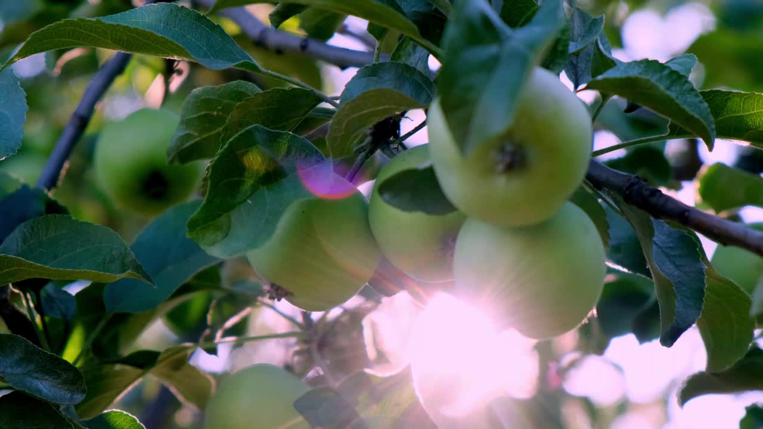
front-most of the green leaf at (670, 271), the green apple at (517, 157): the green apple
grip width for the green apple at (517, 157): 6.4 cm
